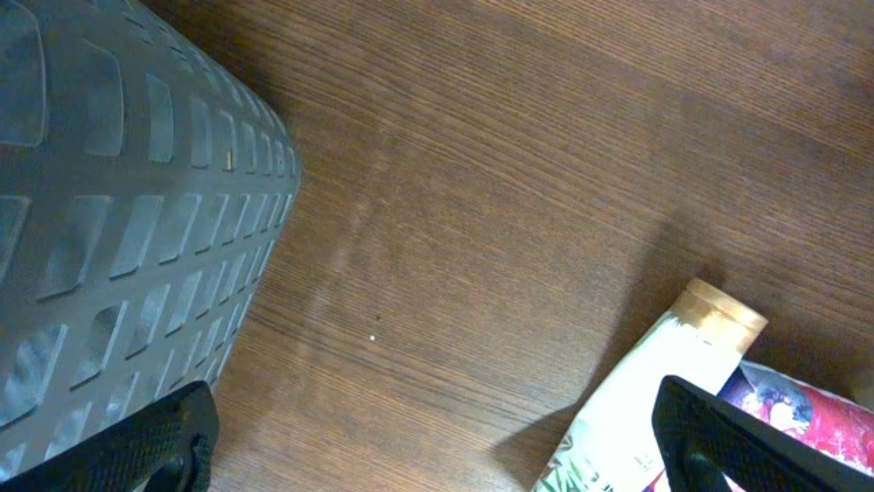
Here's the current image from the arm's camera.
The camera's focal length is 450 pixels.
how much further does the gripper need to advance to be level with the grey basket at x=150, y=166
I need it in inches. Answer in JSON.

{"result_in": 2.0}

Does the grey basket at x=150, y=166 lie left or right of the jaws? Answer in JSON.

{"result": "left"}

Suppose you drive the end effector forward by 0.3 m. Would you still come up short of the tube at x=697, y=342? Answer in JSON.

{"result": false}

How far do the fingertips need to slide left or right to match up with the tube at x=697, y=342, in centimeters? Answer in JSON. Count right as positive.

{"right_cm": 15.7}

